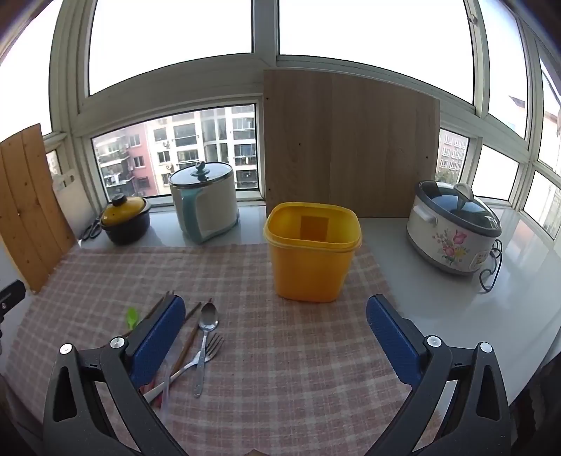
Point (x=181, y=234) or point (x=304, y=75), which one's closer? Point (x=304, y=75) is in front.
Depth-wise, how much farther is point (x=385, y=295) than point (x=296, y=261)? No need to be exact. It's 6 centimeters farther away.
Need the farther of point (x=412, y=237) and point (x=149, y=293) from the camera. point (x=412, y=237)
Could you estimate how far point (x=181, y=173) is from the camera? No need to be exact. 52 centimeters from the camera.
